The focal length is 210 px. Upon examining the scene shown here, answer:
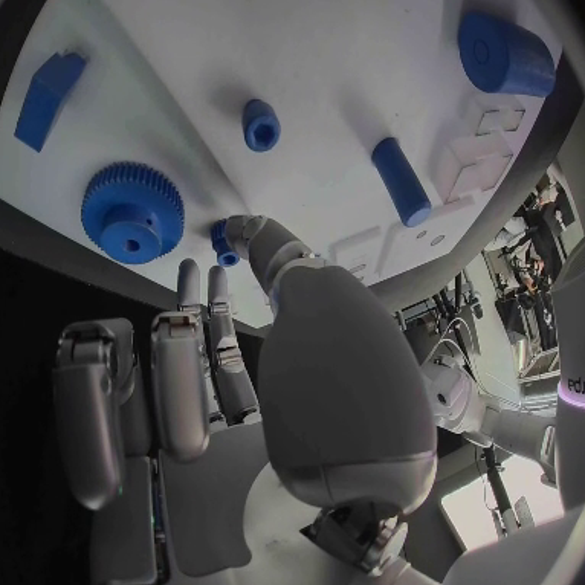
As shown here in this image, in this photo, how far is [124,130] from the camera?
0.060m

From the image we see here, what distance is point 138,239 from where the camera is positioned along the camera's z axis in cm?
8.8

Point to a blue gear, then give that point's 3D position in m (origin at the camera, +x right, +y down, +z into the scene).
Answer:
(133, 211), at (-0.077, -0.033, 0.079)

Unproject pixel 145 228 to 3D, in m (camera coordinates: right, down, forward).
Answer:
(-0.073, -0.027, 0.085)

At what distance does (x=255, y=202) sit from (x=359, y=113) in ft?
0.215

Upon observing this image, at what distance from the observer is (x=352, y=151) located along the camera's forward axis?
9.8 centimetres

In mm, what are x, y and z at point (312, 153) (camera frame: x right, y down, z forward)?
(11, -55, 93)

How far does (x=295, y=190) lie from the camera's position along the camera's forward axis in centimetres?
11.2

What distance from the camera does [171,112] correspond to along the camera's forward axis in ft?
0.212

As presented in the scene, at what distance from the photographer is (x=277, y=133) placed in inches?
2.52

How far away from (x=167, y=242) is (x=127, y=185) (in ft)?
0.141

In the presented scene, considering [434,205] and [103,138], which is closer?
[103,138]

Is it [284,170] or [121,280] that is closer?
[284,170]

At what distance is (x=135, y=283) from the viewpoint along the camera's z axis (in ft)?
0.512

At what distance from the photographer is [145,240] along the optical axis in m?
0.091

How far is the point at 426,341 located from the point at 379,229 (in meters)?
1.682

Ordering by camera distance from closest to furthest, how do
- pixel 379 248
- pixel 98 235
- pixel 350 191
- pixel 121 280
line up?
pixel 98 235 → pixel 350 191 → pixel 121 280 → pixel 379 248

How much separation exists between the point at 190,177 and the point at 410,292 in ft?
1.872
